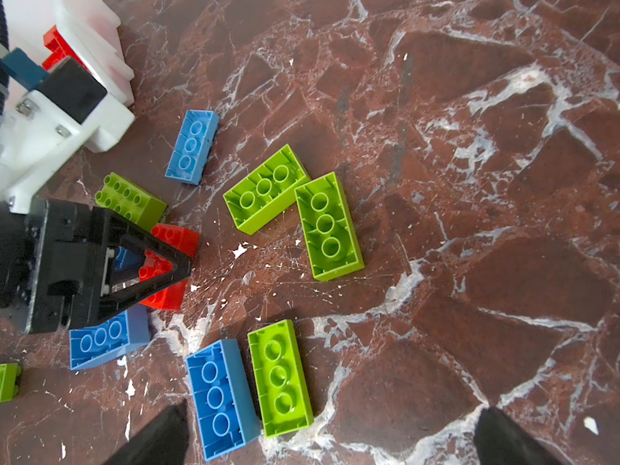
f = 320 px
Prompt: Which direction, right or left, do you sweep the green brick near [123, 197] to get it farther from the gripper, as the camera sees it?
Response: left

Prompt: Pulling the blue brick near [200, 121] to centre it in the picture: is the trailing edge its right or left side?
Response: left

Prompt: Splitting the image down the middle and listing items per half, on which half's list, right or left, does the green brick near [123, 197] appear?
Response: left

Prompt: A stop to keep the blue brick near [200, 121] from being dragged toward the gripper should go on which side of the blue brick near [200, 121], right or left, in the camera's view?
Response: right

